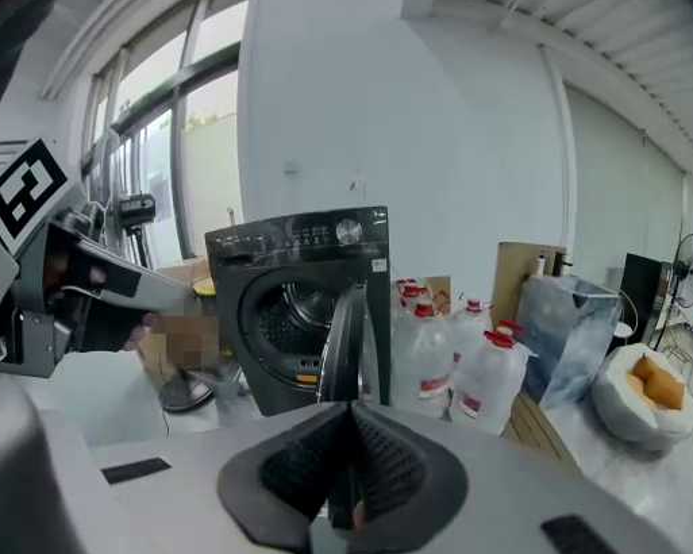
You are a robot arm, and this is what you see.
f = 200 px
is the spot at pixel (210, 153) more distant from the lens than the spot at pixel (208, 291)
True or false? True.
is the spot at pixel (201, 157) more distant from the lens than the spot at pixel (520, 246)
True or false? True.
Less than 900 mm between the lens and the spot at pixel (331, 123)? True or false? False.
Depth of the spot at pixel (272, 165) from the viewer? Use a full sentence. In camera coordinates, the spot at pixel (272, 165) has a depth of 1288 mm.
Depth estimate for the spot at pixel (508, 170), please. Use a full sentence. The range from the camera to the spot at pixel (508, 170) is 1097 mm.
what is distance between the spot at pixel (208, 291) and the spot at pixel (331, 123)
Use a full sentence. The straight-line distance between the spot at pixel (208, 291) and the spot at pixel (331, 123) is 1327 mm.
